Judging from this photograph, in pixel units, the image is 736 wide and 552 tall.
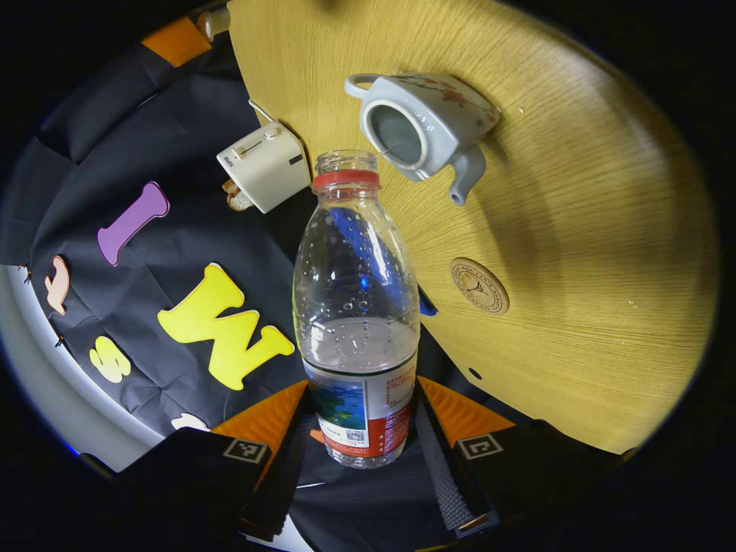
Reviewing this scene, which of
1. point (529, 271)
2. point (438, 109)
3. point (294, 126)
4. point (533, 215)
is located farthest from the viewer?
point (294, 126)

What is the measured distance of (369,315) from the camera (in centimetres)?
9.2

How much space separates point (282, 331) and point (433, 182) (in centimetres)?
51.1

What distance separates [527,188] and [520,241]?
0.197 feet

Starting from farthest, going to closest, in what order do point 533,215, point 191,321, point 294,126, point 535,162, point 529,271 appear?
point 191,321
point 294,126
point 529,271
point 533,215
point 535,162

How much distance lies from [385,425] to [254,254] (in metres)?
0.53

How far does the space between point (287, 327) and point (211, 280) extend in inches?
9.17

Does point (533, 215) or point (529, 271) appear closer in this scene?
point (533, 215)

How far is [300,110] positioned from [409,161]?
0.984 feet

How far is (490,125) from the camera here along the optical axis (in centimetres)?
10.1

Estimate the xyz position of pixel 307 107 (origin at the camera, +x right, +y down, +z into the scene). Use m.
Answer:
(-0.086, -0.279, 0.269)

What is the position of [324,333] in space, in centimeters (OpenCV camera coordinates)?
(-1.7, 2.6, 9.3)

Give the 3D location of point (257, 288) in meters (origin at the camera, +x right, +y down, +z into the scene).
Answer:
(-0.260, 0.033, 0.538)

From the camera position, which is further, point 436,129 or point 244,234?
point 244,234

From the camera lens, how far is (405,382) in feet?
0.34

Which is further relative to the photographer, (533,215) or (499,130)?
(533,215)

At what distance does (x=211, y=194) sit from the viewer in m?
0.50

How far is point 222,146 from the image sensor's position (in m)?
0.53

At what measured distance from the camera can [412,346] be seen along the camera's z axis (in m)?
0.10

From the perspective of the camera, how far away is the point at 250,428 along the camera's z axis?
0.246 ft

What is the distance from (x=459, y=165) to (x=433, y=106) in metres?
0.04

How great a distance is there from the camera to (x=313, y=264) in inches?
3.74

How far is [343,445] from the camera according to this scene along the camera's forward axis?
0.10 m
